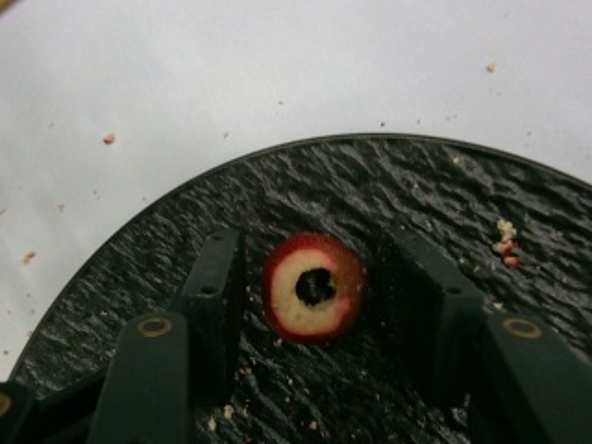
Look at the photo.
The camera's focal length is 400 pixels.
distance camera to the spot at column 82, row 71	17 cm
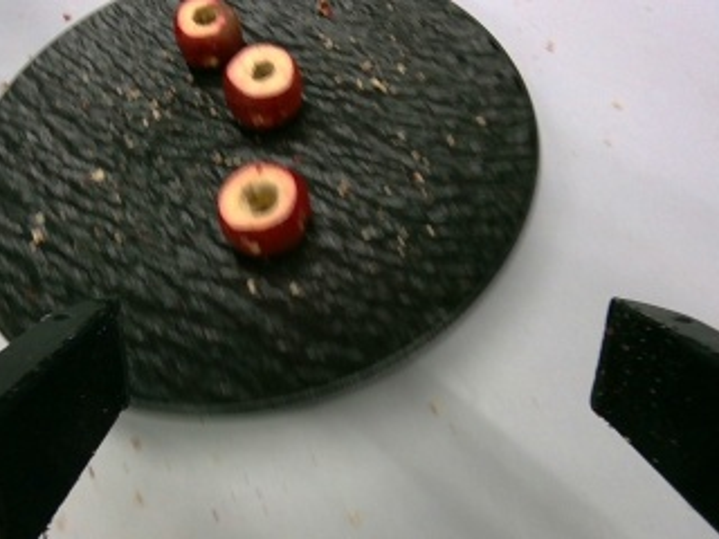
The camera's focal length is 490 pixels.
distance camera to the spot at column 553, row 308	17 cm
